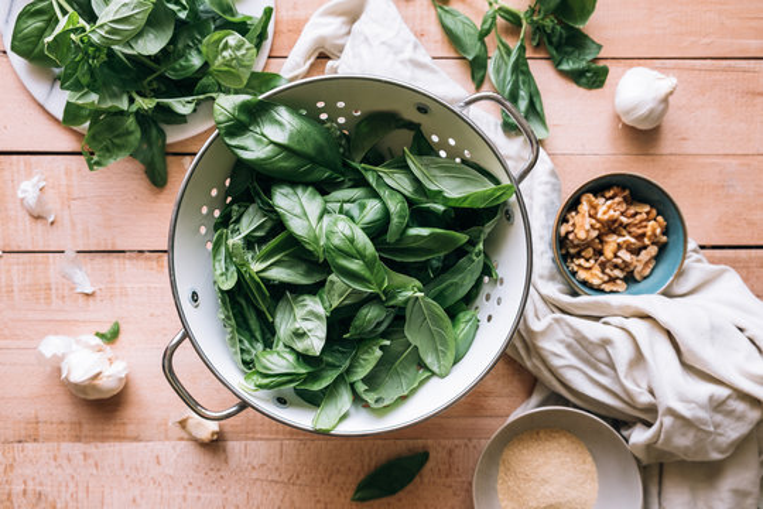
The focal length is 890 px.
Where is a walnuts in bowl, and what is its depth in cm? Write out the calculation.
Pixel: (611, 239)
Endpoints: (565, 258), (661, 218)
Size in pixels = sqrt((661 - 565)^2 + (258 - 218)^2) = 104 px
Physical size: about 7.7 cm
Depth = focal length * physical size / size in pixels = 890 * 7.7 / 104 = 65.9 cm
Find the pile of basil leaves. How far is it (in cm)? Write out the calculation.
Pixel: (345, 255)
Endpoints: (280, 105), (404, 393)
Size in pixels = sqrt((404 - 280)^2 + (393 - 105)^2) = 314 px
Physical size: about 21.2 cm
Depth = focal length * physical size / size in pixels = 890 * 21.2 / 314 = 60.1 cm
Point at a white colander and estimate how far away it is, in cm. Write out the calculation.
Pixel: (346, 115)
Endpoints: (166, 349), (536, 157)
Size in pixels = sqrt((536 - 166)^2 + (349 - 157)^2) = 417 px
Physical size: about 28.2 cm
Depth = focal length * physical size / size in pixels = 890 * 28.2 / 417 = 60.2 cm
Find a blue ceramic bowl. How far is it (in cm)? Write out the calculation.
Pixel: (666, 252)
Endpoints: (564, 204), (684, 256)
Size in pixels = sqrt((684 - 564)^2 + (256 - 204)^2) = 131 px
Physical size: about 9.7 cm
Depth = focal length * physical size / size in pixels = 890 * 9.7 / 131 = 65.9 cm
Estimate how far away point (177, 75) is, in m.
0.638
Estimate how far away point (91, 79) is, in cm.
61.3
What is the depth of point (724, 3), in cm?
70.0
